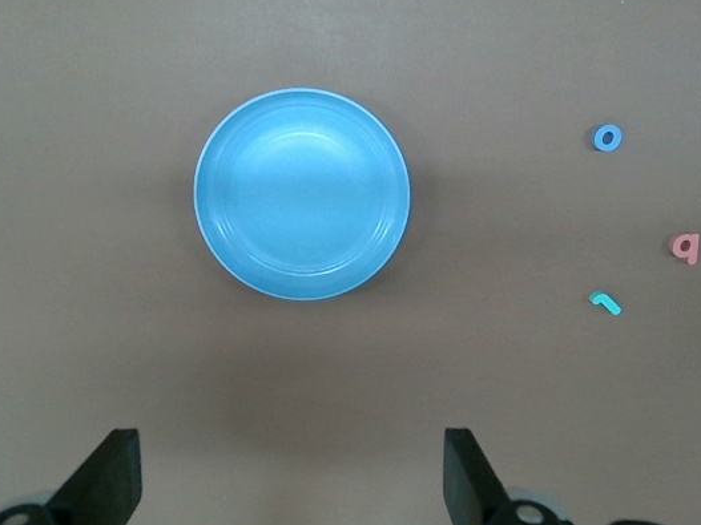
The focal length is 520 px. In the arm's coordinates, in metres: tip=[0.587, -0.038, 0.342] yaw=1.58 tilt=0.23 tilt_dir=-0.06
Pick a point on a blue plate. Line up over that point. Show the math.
Blue plate: at (302, 189)
Where the gripper would land: (319, 197)
Offset right in the picture ≈ -0.016 m
Offset up in the picture ≈ 0.008 m
Picture right, in the arm's axes = (cos(yaw), sin(yaw)) = (cos(1.58), sin(1.58)) = (-0.009, 1.000)
Picture up, in the arm's axes = (-sin(yaw), cos(yaw)) = (-1.000, -0.009)
Move = offset right * picture right + offset up * picture up = -0.016 * (-0.009, 1.000) + 0.008 * (-1.000, -0.009) = (-0.008, -0.016) m
New position = tip + move = (0.587, -0.038) + (-0.008, -0.016) = (0.579, -0.054) m
Length of the move = sqrt((-0.008)^2 + (-0.016)^2) = 0.018 m
Lined up before moving (within 0.02 m)? 0.018 < 0.02, so yes
